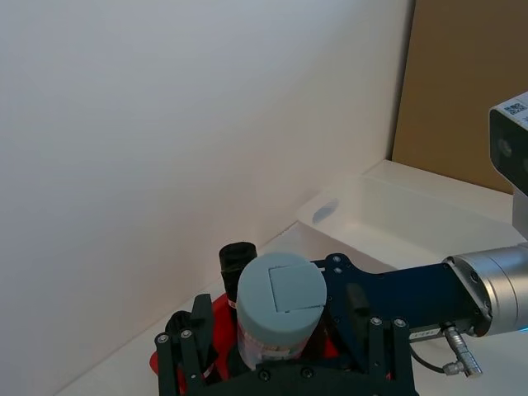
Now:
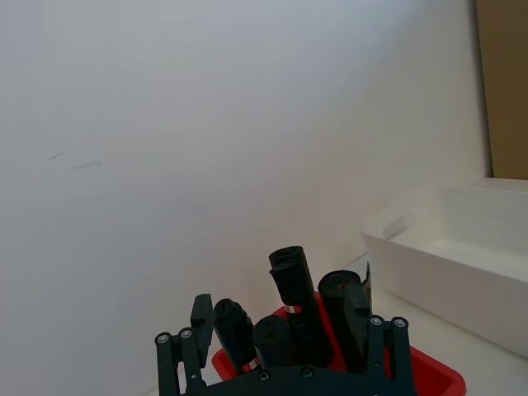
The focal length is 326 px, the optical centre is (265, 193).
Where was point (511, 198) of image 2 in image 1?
[419, 199]
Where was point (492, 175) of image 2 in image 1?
[390, 157]
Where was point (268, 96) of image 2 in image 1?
[221, 65]
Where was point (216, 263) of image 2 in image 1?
[146, 249]
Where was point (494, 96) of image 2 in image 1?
[410, 91]
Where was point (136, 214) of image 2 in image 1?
[51, 201]
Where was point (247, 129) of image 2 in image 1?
[194, 102]
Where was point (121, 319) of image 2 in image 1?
[28, 323]
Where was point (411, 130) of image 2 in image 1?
[342, 114]
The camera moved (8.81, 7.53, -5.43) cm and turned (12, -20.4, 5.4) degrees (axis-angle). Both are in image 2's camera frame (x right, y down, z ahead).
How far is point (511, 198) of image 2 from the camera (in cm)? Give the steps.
Same point in image 1: (419, 199)
Lens distortion: small
With the camera's turn undone = (419, 199) rotated by (-12, 20.4, -5.4) degrees = (610, 255)
Shift in x = 610 - 511 = 99 px
Pixels from centre = 610 - 265 = 345 px
Depth = (focal length * move right - pixels from centre * move ahead) / shift = (326 * 8.81 - 345 * (-5.43)) / 99 = (2872.06 - (-1873.35)) / 99 = 4745.41 / 99 = 47.9 cm
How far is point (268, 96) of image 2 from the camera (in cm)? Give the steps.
Same point in image 1: (221, 65)
Lens distortion: small
With the camera's turn undone = (221, 65) rotated by (-12, 20.4, -5.4) degrees = (330, 137)
Shift in x = 330 - 268 = 62 px
Pixels from centre = 330 - 265 = 65 px
Depth = (focal length * move right - pixels from centre * move ahead) / shift = (326 * 8.81 - 65 * (-5.43)) / 62 = (2872.06 - (-352.95)) / 62 = 3225.01 / 62 = 52.0 cm
